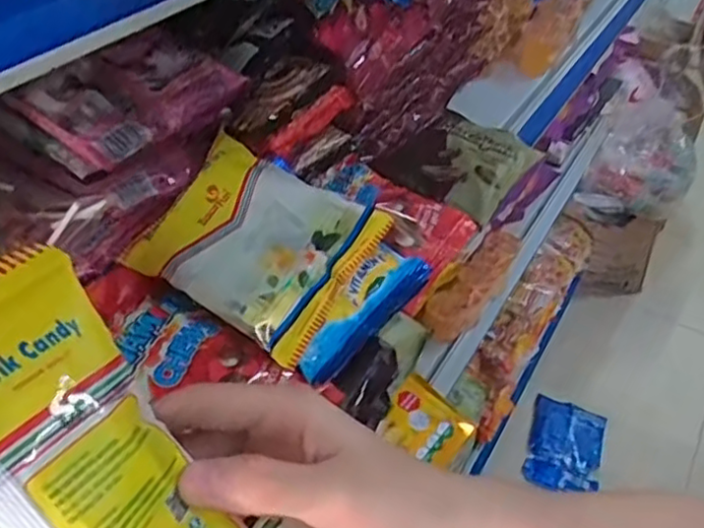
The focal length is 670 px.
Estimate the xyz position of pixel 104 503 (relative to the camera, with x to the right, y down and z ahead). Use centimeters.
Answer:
(-7.1, 6.9, 19.2)

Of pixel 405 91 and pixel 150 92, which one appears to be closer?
pixel 150 92

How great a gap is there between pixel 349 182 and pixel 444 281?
0.431m

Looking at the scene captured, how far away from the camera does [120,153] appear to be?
1.375ft

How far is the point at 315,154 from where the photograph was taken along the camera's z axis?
0.637 meters

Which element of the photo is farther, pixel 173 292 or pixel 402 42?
pixel 402 42

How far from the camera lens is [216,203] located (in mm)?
471

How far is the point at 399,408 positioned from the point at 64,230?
0.539 meters

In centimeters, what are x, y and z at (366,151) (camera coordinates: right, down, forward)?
(1.5, -11.8, 69.5)

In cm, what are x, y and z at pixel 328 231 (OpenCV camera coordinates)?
(-1.7, -2.3, 47.7)

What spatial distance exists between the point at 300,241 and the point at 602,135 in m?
1.308

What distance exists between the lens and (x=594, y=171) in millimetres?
1672

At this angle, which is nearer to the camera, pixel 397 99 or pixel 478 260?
pixel 397 99

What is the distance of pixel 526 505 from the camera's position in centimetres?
29.9

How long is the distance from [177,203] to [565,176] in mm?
1144

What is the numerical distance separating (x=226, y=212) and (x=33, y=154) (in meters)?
0.131

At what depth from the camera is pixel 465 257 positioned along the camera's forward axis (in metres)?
1.072

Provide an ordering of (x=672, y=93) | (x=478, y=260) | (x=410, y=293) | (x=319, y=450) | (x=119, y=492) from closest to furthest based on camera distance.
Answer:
(x=119, y=492) → (x=319, y=450) → (x=410, y=293) → (x=478, y=260) → (x=672, y=93)

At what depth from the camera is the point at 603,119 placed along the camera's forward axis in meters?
1.568

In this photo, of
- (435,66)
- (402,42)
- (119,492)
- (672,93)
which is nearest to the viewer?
(119,492)

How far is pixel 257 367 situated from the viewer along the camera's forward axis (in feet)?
1.420

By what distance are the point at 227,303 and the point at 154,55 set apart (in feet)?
0.635

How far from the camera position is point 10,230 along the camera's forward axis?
417mm
